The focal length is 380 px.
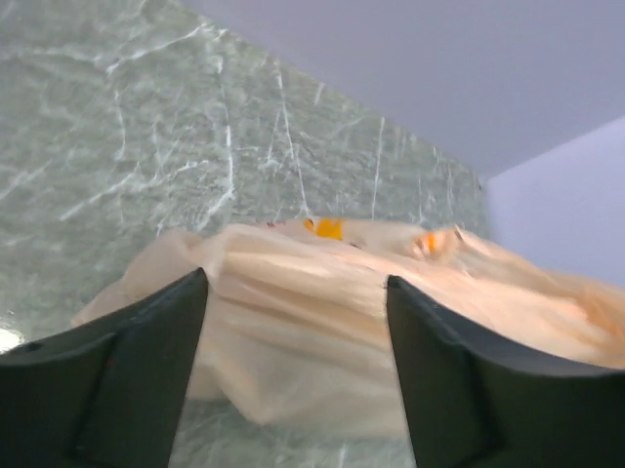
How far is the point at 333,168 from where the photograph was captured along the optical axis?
1.916 feet

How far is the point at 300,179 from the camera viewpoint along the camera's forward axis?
20.91 inches

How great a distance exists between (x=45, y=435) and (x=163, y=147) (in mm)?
394

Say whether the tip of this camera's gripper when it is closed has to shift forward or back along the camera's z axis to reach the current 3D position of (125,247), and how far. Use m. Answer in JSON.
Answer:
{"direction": "forward", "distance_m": 0.208}

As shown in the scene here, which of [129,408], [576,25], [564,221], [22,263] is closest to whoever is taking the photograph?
[129,408]

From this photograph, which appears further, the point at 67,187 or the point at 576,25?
the point at 576,25

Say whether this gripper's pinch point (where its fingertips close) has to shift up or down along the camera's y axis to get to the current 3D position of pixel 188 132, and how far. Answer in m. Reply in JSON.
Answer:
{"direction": "up", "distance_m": 0.139}

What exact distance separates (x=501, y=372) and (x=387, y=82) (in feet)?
2.192

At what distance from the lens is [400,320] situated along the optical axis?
12.5 centimetres

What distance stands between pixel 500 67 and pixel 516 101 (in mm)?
104

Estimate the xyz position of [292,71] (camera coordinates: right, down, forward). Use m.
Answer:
(-0.029, -0.260, 0.600)

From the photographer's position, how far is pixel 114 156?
1.245 ft

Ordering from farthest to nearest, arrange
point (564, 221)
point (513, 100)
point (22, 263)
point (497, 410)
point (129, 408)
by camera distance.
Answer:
point (564, 221) → point (513, 100) → point (22, 263) → point (129, 408) → point (497, 410)

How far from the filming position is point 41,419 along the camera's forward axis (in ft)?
0.199

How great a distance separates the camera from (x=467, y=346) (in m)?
0.079

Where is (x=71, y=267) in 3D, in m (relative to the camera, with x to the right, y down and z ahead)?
(-0.205, 0.027, 0.324)

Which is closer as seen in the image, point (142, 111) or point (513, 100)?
point (142, 111)

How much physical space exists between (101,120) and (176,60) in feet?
0.451

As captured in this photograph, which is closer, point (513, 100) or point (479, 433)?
point (479, 433)

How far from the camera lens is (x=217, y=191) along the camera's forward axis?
0.441m

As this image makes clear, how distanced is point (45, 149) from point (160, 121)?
0.121m

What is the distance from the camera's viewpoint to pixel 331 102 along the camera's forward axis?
63.8 centimetres

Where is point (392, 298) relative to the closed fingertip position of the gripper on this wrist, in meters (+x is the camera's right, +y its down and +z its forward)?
(0.035, 0.005, -0.010)

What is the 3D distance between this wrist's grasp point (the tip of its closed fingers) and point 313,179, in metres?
0.411

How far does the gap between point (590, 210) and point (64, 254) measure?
0.885m

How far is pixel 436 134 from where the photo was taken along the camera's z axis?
2.589ft

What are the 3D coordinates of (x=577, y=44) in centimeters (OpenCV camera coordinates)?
(41.9, -30.3, 59.5)
